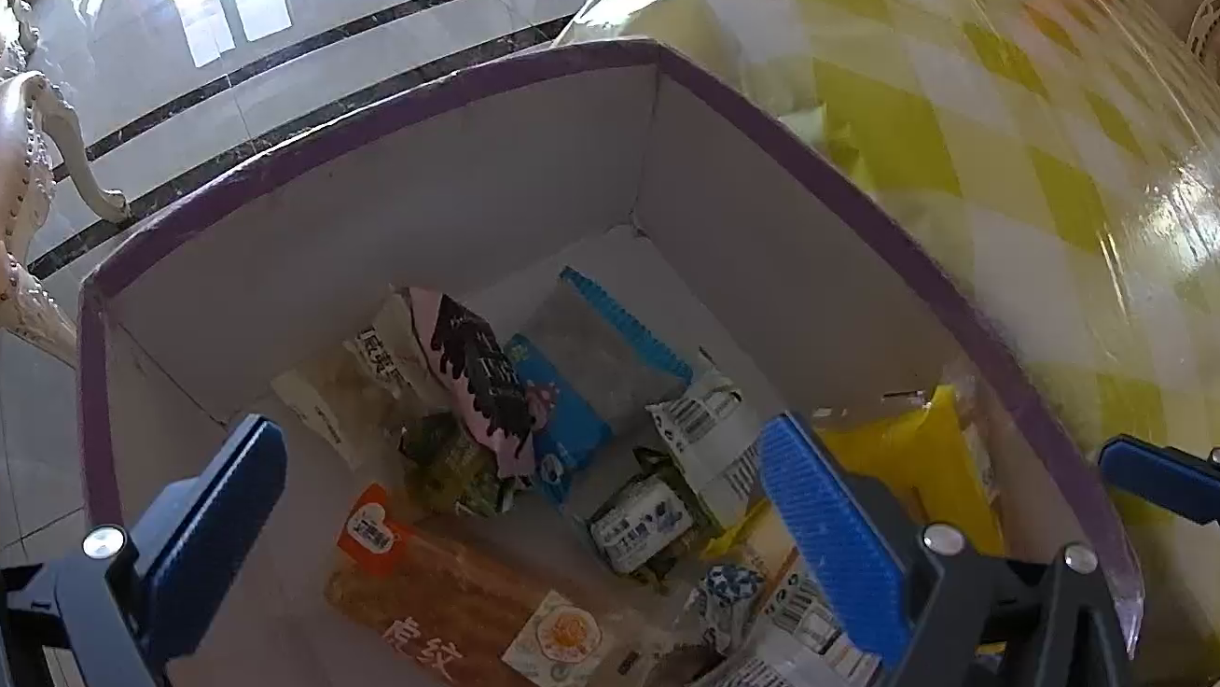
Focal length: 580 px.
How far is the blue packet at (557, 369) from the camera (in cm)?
23.4
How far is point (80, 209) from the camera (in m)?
1.120
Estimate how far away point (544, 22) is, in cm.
158.2
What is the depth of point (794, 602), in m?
0.151
